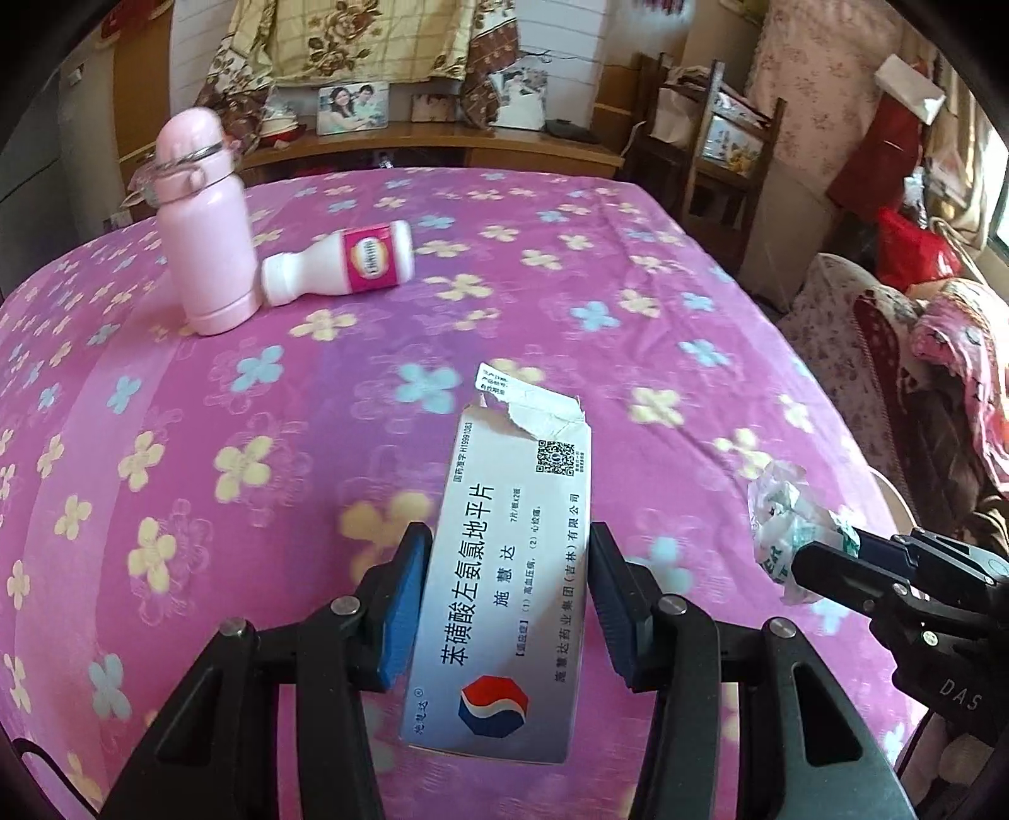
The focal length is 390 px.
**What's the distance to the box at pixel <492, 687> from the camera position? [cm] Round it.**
8 cm

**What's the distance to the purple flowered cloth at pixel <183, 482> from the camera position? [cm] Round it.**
15 cm

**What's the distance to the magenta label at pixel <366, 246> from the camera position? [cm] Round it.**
23 cm

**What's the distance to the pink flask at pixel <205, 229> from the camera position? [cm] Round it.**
16 cm

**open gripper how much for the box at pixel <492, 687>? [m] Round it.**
0.04 m

